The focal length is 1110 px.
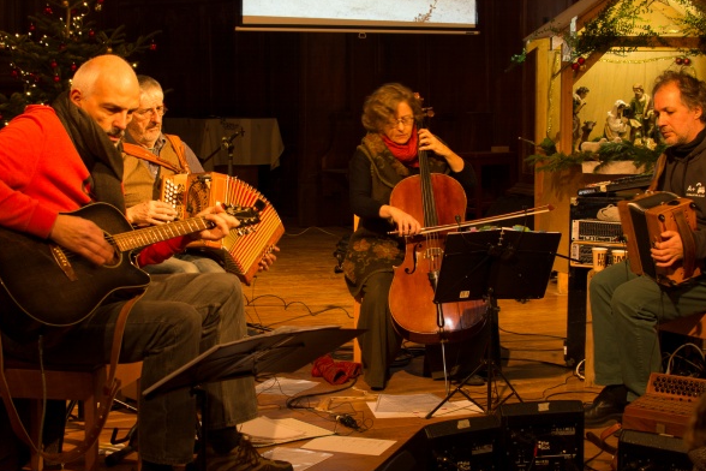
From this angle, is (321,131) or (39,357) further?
(321,131)

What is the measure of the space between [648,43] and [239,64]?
17.9 ft

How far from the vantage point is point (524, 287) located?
479cm

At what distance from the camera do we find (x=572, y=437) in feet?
13.3

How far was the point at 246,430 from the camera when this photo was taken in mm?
4698

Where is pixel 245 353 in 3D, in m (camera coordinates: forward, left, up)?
(3.15, 0.30, -0.33)

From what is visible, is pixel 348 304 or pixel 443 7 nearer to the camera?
pixel 348 304

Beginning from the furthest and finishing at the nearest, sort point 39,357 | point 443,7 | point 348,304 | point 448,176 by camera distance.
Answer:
1. point 443,7
2. point 348,304
3. point 448,176
4. point 39,357

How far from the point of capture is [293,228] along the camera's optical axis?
11168 millimetres

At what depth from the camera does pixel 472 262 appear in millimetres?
4632

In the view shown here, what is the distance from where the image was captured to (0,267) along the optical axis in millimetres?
3578

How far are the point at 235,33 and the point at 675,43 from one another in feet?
18.2

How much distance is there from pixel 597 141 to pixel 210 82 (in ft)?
17.7

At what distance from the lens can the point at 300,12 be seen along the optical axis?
8559 mm

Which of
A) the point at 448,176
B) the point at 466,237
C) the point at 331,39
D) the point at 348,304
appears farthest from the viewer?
the point at 331,39

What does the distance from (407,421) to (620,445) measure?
4.24ft

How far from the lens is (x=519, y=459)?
3993 mm

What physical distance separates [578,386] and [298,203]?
6.34 metres

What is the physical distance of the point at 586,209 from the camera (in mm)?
5948

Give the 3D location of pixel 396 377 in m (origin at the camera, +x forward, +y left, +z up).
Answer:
(5.63, -0.22, -0.72)

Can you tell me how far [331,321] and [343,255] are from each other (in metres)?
0.99

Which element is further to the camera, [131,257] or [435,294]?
[435,294]

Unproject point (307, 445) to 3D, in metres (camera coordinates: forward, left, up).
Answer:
(4.51, 0.18, -0.85)
